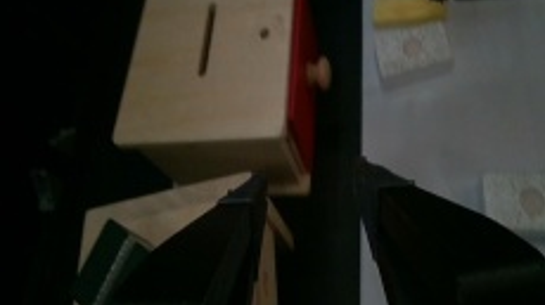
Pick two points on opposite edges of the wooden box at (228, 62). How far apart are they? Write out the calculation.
True size ≈ 17.3 cm
Edge pixels: (135, 45), (328, 82)
Apparent size = sqrt((328 - 135)^2 + (82 - 45)^2) = 197 px
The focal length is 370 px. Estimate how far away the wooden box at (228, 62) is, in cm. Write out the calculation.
Distance from the camera = focal length * true size / apparent size = 370 * 17.3 / 197 = 32.5 cm
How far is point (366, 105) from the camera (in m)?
0.373
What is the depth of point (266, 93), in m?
0.283
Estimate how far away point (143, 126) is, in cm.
29.8
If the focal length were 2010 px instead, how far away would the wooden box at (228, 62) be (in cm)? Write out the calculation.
Distance from the camera = focal length * true size / apparent size = 2010 * 17.3 / 197 = 176.5 cm
